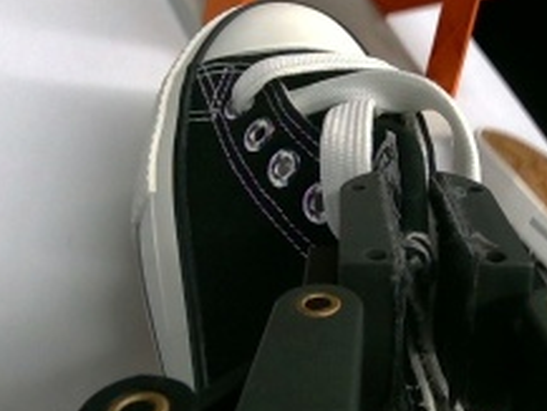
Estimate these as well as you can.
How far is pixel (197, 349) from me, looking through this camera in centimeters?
11.2 cm.
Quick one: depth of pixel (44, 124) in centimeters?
22.5 cm.
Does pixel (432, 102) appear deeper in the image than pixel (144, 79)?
No.
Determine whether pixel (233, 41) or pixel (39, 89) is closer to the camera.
Pixel (233, 41).
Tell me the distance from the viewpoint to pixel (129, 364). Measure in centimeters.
18.9 cm.
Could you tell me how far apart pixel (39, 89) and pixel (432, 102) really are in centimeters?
16.0 cm.
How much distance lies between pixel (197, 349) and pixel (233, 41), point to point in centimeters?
11.4 cm.
